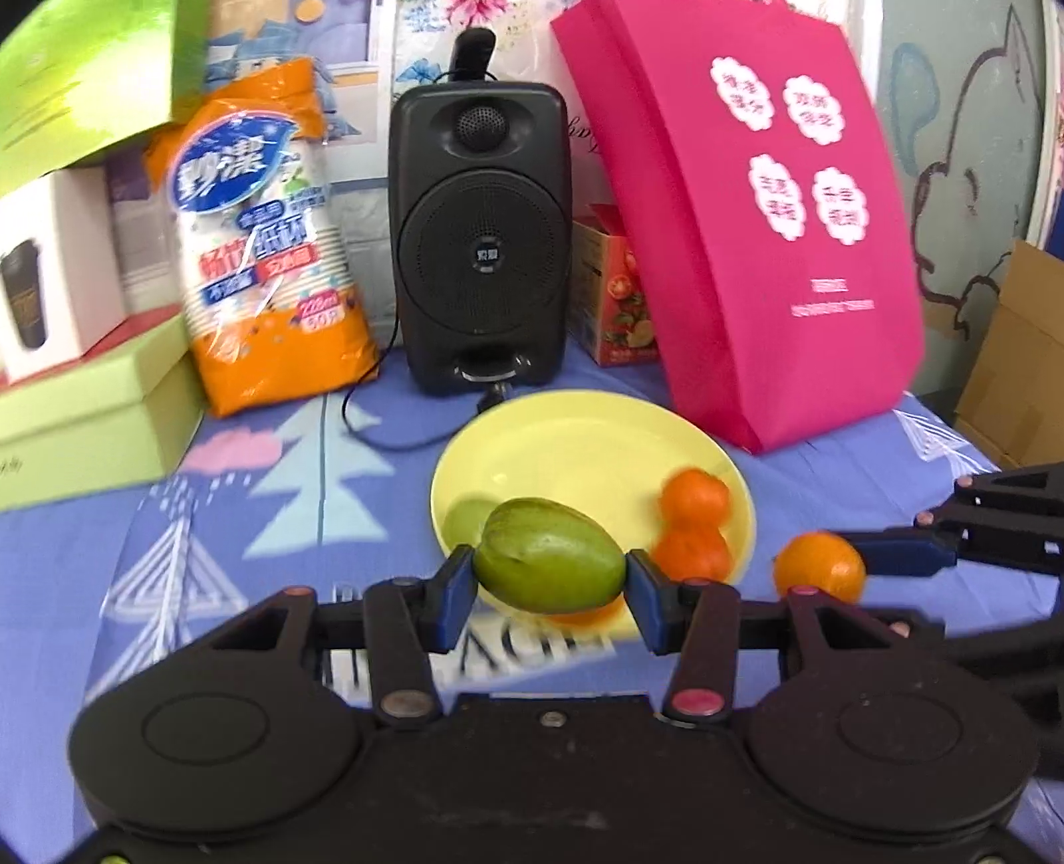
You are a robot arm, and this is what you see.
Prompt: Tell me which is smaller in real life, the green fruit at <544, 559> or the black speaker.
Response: green fruit

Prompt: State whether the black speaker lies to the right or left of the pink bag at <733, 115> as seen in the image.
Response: left

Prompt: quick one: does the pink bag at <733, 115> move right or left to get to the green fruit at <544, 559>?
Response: left

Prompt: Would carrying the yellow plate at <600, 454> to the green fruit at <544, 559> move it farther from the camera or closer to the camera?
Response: closer

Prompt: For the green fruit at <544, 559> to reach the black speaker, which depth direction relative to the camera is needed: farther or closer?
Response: farther

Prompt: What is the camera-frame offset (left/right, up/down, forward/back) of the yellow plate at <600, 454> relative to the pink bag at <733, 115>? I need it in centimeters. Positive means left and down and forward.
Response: (10.7, 25.8, 2.2)

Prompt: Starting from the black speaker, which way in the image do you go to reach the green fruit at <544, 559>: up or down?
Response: down

